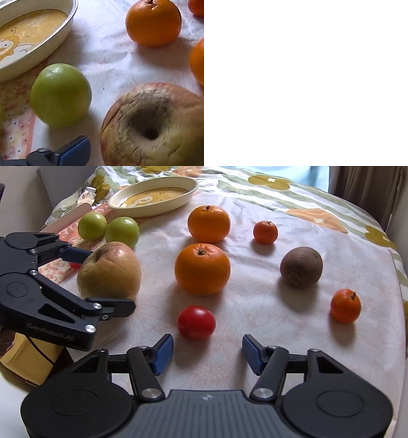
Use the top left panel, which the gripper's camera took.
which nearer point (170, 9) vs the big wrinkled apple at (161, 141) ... The big wrinkled apple at (161, 141).
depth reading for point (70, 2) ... 32.5 cm.
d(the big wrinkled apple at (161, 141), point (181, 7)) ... 24.6 cm.
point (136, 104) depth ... 12.6 cm.
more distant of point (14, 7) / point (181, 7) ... Point (14, 7).
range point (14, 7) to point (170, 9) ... 27.7 cm.
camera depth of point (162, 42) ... 24.0 cm.
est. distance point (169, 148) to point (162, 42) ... 15.5 cm.
